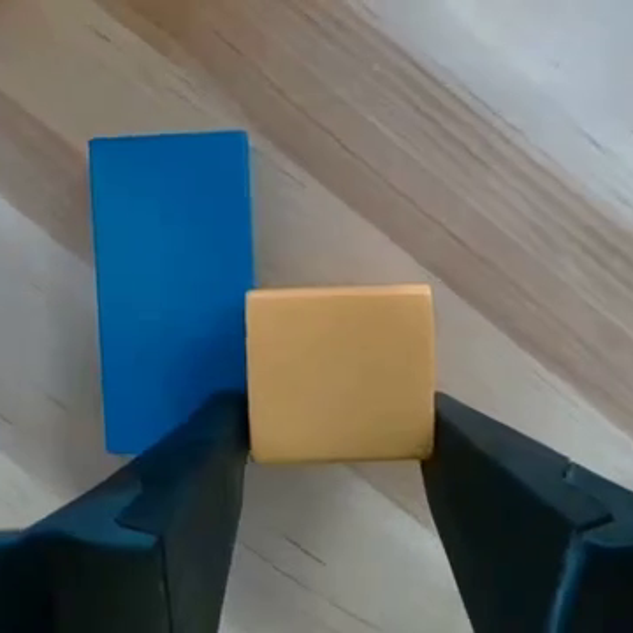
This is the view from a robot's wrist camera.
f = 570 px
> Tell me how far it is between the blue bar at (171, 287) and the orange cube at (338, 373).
Around 3.5 cm
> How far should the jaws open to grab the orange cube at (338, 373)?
Around 3.0 cm
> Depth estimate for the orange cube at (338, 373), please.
Around 9.0 cm
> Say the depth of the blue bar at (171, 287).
Around 10.4 cm
